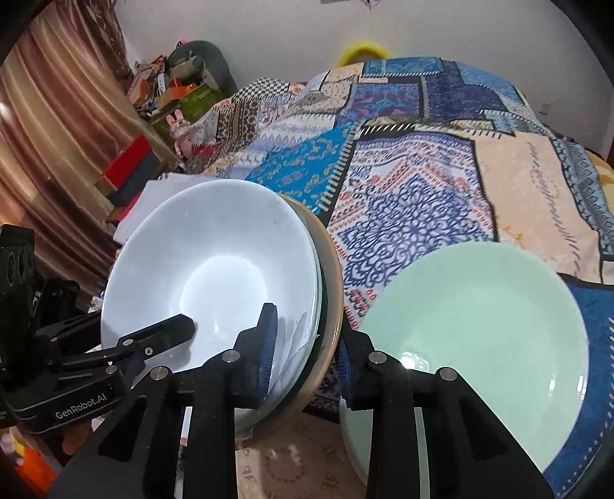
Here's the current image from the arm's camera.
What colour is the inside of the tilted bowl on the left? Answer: White
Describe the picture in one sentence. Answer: A black gripper has its fingers on either side of the rim of stacked bowls, beside a pale green plate on a patchwork cloth.
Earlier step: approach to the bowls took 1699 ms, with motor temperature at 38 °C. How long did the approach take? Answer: 1699 ms
how far apart the surface at (346, 127) and the tan outer bowl @ (331, 291)
Round it. Answer: 0.33 m
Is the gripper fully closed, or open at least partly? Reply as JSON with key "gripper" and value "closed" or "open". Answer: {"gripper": "open"}
Is it the surface at (346, 127) or the tan outer bowl @ (331, 291) that's closer to the camera? Answer: the tan outer bowl @ (331, 291)
